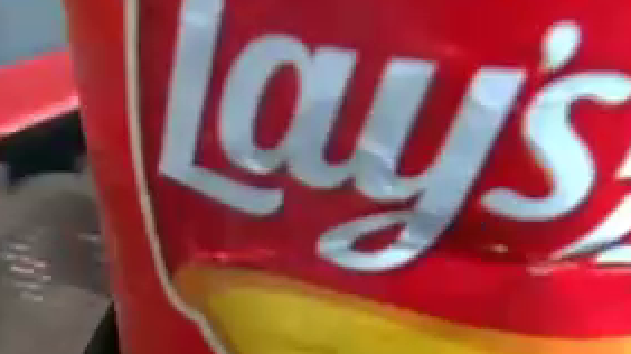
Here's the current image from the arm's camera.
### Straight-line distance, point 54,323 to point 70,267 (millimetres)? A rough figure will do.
About 39 millimetres

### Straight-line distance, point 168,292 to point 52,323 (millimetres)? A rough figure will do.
About 457 millimetres

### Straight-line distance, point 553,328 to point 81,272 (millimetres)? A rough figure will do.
About 483 millimetres

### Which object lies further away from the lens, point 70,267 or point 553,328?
Point 70,267

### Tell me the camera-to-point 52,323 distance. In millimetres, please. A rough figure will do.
About 475 millimetres

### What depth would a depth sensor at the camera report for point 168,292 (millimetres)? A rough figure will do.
About 57 millimetres

